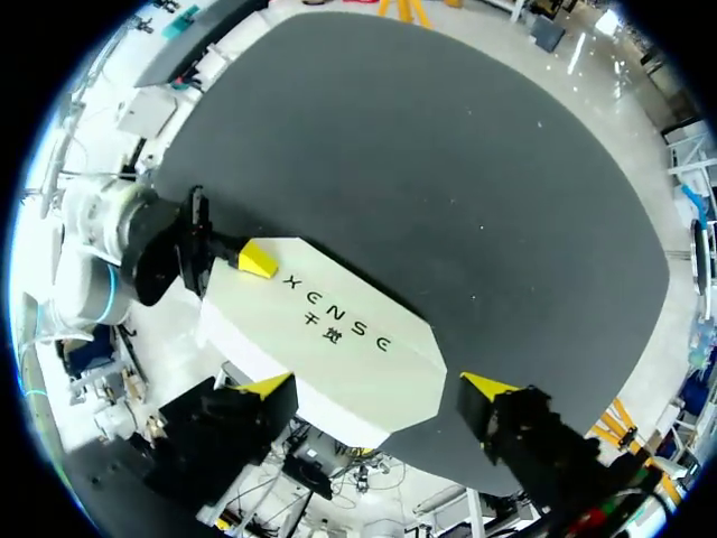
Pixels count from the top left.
**Figure out whether the surface at column 348, row 424 or the surface at column 201, row 251 is nearer the camera.**
The surface at column 348, row 424

**Range to the surface at column 264, row 331?**
18.0 centimeters

**Give me the range from the camera to the surface at column 458, row 262.**
28.7 centimeters

